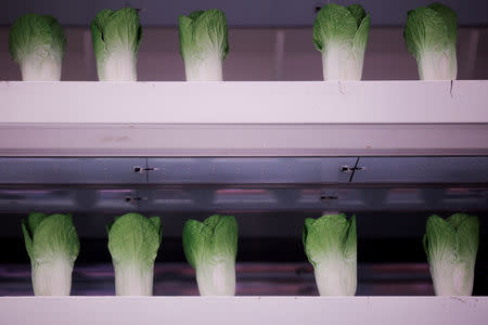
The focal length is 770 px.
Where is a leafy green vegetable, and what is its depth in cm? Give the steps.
Pixel: (51, 252)
Endpoints: (47, 215), (54, 295)
Apparent size = √((54 − 47)² + (295 − 215)²) = 80 px
Actual size ≈ 27.2 cm
Distance from the camera = focal length × actual size / apparent size = 770 × 27.2 / 80 = 261.8 cm
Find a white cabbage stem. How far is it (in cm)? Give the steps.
Pixel: (216, 278)
Endpoints: (196, 282), (234, 276)
Apparent size = √((234 − 196)² + (282 − 276)²) = 38 px
Actual size ≈ 12.9 cm
Distance from the camera = focal length × actual size / apparent size = 770 × 12.9 / 38 = 261.4 cm
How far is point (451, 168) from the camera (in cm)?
325.3
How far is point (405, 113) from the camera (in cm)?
238.1
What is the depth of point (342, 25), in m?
2.589
